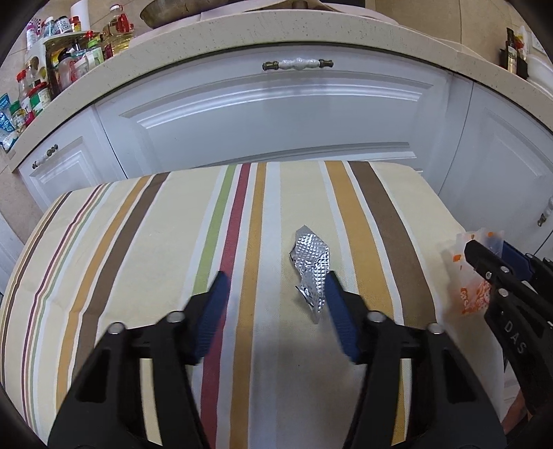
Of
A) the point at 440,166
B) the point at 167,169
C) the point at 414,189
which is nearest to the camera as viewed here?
the point at 414,189

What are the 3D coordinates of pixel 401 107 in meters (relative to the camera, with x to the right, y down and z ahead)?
(0.280, -0.262, 0.369)

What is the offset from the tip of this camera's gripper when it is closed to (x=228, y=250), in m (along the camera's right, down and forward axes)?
(-0.043, -0.011, 0.053)

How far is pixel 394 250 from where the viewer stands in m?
0.165

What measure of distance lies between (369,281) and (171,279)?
0.536 feet

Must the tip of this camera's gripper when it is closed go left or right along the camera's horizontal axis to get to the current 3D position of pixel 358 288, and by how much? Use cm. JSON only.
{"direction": "right", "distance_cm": 6.1}

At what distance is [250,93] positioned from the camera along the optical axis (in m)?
0.324

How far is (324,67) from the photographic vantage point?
298 mm

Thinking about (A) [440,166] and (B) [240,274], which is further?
(A) [440,166]

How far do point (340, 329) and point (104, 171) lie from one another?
0.513 meters

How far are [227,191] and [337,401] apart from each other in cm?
22.9

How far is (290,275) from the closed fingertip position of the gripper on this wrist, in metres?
0.033

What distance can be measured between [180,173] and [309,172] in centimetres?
18.2

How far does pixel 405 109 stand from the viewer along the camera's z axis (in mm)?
373

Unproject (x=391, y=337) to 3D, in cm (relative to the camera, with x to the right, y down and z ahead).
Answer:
(4.2, 4.2, 6.2)

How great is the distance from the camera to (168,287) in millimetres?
160

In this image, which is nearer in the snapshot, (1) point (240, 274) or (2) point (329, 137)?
(1) point (240, 274)

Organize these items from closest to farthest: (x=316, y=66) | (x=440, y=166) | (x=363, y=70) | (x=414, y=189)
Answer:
1. (x=414, y=189)
2. (x=316, y=66)
3. (x=363, y=70)
4. (x=440, y=166)

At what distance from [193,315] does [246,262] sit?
0.096 meters

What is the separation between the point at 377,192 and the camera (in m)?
0.219

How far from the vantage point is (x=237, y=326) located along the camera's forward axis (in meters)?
0.136

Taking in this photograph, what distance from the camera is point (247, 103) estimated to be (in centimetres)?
33.5

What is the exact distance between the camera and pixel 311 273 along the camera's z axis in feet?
0.476

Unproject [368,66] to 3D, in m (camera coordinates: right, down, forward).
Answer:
(0.173, -0.297, 0.296)

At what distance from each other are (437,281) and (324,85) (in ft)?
1.190

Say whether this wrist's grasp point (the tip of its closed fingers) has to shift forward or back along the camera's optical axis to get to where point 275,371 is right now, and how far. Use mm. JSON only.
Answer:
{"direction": "back", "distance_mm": 18}

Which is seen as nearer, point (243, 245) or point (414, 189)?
point (243, 245)
